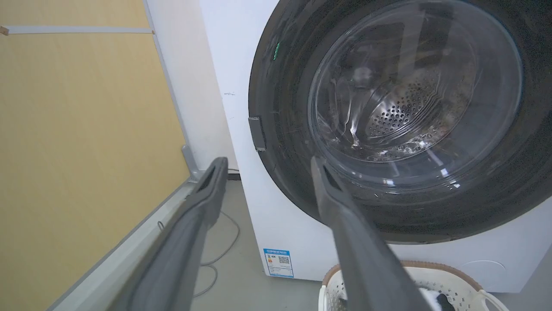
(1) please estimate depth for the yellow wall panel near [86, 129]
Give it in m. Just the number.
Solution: 0.656
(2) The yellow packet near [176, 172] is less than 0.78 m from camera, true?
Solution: Yellow packet not visible
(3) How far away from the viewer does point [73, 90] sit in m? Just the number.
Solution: 0.617
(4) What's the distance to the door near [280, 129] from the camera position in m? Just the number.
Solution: 0.374
